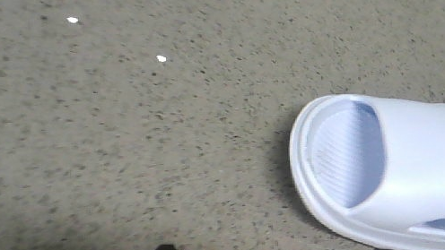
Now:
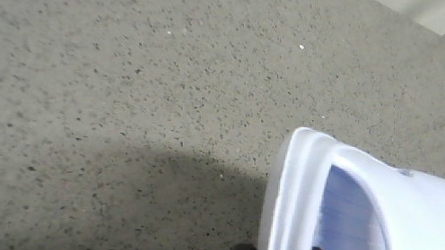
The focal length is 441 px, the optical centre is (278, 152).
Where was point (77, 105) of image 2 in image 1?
[239, 35]
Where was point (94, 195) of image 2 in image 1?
[244, 99]
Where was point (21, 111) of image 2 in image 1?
[198, 33]
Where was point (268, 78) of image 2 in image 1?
[411, 40]
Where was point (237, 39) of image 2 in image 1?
[381, 6]
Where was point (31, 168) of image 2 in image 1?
[201, 72]
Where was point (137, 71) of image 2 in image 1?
[288, 18]
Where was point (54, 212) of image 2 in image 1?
[213, 104]
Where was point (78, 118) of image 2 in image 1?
[238, 44]
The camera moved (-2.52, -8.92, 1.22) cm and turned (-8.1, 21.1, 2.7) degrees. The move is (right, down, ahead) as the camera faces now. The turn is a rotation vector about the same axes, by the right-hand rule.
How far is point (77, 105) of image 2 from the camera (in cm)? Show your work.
In image 1: (239, 35)
Lens distortion: small
With the camera's turn undone = (239, 35) rotated by (8.1, -21.1, -2.7) degrees = (45, -47)
Disparity in y = -47 - 105 = -152 px
Pixels from centre = -47 - 152 = -199 px
Depth = (focal length * move down - pixels from centre * move ahead) / disparity = (441 * (-8.92) - (-199) * 1.22) / (-152) = (-3933.72 - (-242.78)) / (-152) = -3690.94 / (-152) = 24.3 cm
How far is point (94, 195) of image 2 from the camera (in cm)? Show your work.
In image 1: (244, 99)
Lens distortion: small
With the camera's turn undone = (244, 99) rotated by (8.1, -21.1, -2.7) degrees = (59, 30)
Disparity in y = 30 - 195 = -165 px
Pixels from centre = 30 - 152 = -122 px
Depth = (focal length * move down - pixels from centre * move ahead) / disparity = (441 * (-8.92) - (-122) * 1.22) / (-165) = (-3933.72 - (-148.84)) / (-165) = -3784.88 / (-165) = 22.9 cm
